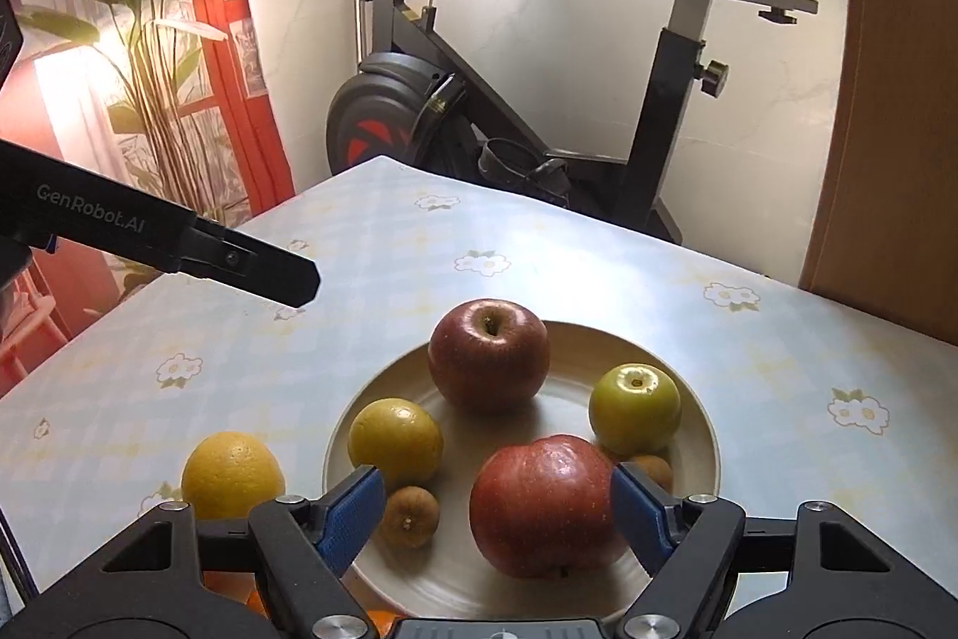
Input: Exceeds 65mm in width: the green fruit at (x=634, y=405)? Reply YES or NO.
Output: NO
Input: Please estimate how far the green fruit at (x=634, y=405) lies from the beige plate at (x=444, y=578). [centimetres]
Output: 12.2cm
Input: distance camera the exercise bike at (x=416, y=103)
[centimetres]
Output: 95.4cm
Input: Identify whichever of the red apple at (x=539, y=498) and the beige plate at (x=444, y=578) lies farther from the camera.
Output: The beige plate
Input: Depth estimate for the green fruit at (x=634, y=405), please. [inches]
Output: 9.9in
